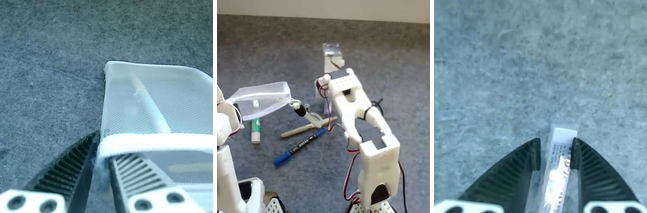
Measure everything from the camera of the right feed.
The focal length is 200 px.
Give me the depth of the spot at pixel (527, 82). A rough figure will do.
I'd estimate 14cm.
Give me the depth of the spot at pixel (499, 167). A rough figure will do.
I'd estimate 10cm.
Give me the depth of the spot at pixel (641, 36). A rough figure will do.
I'd estimate 12cm.
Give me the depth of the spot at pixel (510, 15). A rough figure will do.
I'd estimate 14cm.
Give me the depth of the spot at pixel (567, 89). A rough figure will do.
I'd estimate 14cm.
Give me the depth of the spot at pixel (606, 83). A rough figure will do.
I'd estimate 13cm.
